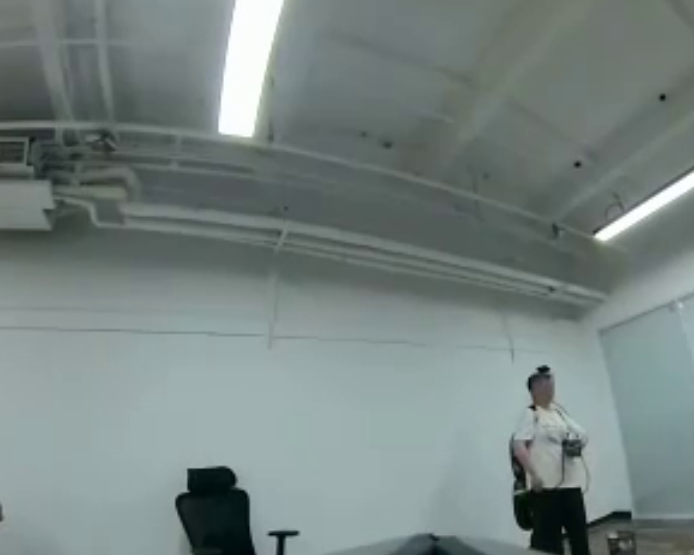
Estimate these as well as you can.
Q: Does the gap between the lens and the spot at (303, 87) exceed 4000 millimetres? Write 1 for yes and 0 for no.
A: 0
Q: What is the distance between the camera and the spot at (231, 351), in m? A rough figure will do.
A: 2.62 metres.
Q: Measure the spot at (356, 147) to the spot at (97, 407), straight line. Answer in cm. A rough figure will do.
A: 276 centimetres.
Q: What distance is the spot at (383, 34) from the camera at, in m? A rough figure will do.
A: 2.33 metres.
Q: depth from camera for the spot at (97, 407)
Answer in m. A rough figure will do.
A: 2.14 metres.
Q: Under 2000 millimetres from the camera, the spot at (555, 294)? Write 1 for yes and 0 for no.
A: 0
